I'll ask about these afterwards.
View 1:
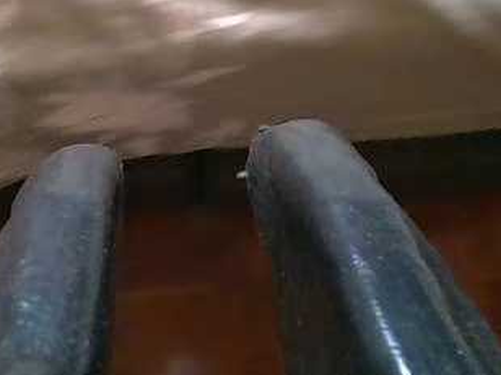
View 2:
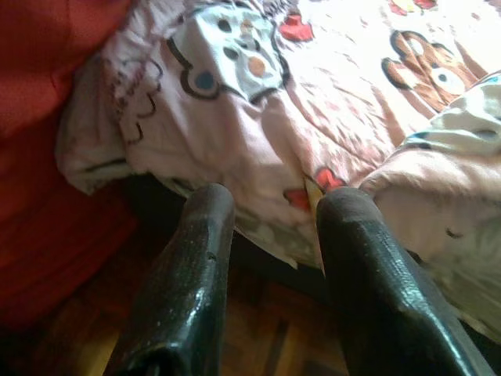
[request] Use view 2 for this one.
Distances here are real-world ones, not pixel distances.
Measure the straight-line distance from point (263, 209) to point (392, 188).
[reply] 16.1 cm
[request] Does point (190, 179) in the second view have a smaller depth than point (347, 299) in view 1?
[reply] nope
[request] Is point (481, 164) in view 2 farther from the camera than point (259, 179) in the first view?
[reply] yep
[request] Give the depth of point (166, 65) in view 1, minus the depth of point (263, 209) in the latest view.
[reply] -6.5 cm
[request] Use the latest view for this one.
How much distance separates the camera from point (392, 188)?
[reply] 36.9 cm
